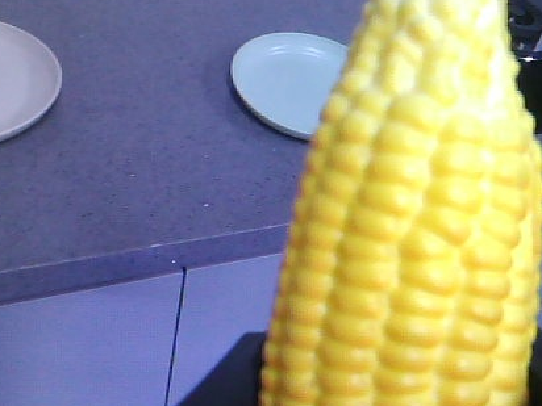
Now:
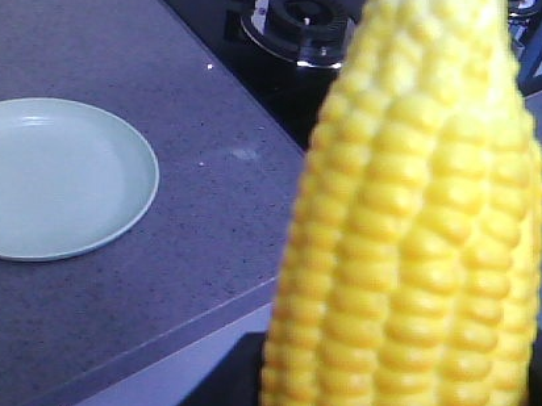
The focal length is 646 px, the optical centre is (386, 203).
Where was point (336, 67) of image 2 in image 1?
[530, 60]
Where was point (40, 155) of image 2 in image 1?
[308, 72]
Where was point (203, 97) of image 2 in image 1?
hidden
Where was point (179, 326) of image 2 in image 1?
hidden
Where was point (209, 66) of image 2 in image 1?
hidden
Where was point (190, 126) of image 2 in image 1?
hidden
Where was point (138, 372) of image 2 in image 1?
hidden
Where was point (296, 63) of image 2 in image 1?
hidden
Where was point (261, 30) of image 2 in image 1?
hidden
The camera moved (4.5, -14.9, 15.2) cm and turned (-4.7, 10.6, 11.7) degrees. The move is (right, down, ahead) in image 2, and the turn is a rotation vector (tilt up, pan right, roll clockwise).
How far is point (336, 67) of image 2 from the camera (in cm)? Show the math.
Same point in image 1: (530, 60)
Lens distortion: small
With the camera's turn undone = (530, 60) rotated by (4.7, -10.6, -11.7) degrees = (374, -8)
Parallax in y = -8 - 67 = -75 px
Pixels from centre = -8 - 203 = -211 px
Depth = (focal length * move down - pixels from centre * move ahead) / parallax = (646 * (-14.9) - (-211) * 15.2) / (-75) = (-9625.4 - (-3207.2)) / (-75) = -6418.2 / (-75) = 85.6 cm
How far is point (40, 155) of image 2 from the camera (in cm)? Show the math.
Same point in image 1: (308, 72)
Lens distortion: small
With the camera's turn undone = (308, 72) rotated by (4.7, -10.6, -11.7) degrees = (148, 41)
Parallax in y = 41 - 155 = -114 px
Pixels from centre = 41 - 203 = -162 px
Depth = (focal length * move down - pixels from centre * move ahead) / parallax = (646 * (-14.9) - (-162) * 15.2) / (-114) = (-9625.4 - (-2462.4)) / (-114) = -7163 / (-114) = 62.8 cm
